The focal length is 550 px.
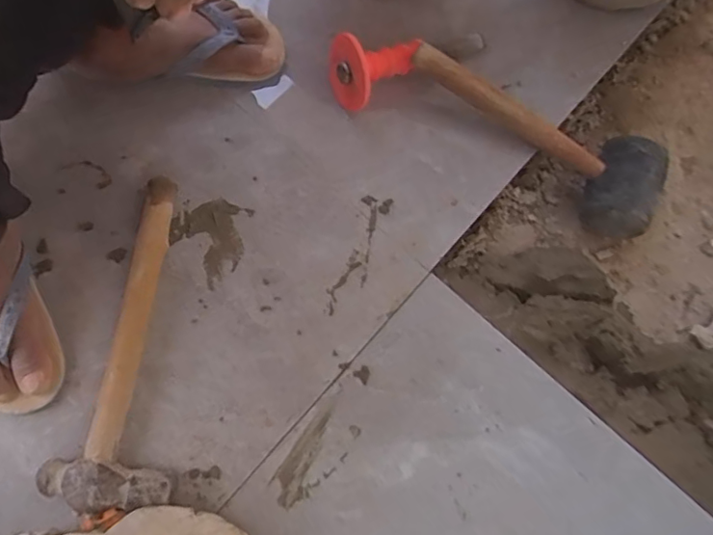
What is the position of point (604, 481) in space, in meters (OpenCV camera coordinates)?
(0.218, 0.188, 0.533)

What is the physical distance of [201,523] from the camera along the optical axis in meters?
0.46

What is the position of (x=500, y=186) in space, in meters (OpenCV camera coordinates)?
(0.148, -0.086, 0.586)

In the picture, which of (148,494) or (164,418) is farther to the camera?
(164,418)

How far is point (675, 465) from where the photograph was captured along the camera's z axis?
54.3cm

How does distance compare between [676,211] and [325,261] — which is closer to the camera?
[325,261]

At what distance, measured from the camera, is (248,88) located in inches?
23.25

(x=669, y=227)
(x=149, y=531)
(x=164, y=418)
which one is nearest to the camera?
(x=149, y=531)

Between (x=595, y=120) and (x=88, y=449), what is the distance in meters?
0.64

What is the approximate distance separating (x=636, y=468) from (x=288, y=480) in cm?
31.3

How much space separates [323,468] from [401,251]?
21.8 centimetres

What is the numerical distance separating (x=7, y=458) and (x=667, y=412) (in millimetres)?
619

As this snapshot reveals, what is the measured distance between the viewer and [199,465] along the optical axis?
1.652 ft

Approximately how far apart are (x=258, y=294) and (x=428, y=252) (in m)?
0.18

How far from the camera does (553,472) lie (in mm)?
530

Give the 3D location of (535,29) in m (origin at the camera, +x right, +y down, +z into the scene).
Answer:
(0.208, -0.280, 0.648)

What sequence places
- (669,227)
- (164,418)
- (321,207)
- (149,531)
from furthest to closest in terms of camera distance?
(669,227) > (321,207) > (164,418) > (149,531)

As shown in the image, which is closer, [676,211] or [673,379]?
[673,379]

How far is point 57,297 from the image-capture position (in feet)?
1.71

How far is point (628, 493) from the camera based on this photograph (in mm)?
531

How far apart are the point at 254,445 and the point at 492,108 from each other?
40.7 cm

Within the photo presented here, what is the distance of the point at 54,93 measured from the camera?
57.6 centimetres

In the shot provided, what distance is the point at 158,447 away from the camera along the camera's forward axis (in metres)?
0.50
